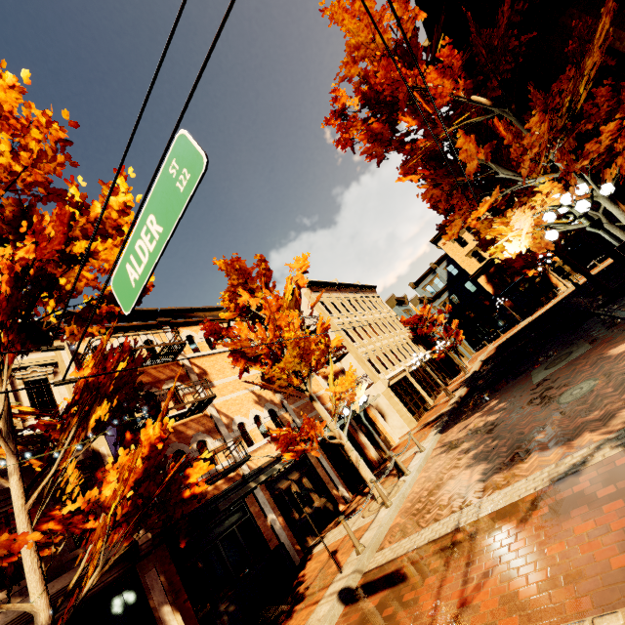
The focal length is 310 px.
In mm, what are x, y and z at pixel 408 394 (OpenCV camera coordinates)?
(7378, 6254, 23969)

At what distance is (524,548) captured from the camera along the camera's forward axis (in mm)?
4129

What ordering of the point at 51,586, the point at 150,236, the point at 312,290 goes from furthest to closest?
1. the point at 312,290
2. the point at 51,586
3. the point at 150,236

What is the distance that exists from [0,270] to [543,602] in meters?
8.81

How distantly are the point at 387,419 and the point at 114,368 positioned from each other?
19.3 metres

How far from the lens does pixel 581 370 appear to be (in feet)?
28.3

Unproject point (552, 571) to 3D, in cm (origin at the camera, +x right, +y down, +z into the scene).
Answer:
(270, 292, 351)

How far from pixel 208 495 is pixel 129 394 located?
5617 mm

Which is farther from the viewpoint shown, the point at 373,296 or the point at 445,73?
the point at 373,296

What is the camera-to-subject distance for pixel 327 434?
436 inches

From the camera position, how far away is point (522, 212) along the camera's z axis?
21.9 ft

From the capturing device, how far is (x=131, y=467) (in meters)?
5.17

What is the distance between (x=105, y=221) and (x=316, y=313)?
1940cm

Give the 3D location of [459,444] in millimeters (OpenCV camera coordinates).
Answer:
(4938, 4446, 10500)

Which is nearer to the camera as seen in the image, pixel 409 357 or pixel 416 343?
pixel 409 357

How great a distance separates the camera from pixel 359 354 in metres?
23.2

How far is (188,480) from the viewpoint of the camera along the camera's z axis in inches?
245

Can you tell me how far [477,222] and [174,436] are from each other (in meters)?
12.5

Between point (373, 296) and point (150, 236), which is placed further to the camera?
point (373, 296)

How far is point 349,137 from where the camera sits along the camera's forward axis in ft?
37.7

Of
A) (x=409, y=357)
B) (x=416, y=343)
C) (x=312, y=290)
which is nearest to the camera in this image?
(x=312, y=290)

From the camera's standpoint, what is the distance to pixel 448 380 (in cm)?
3212

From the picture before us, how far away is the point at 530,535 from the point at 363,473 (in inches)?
272
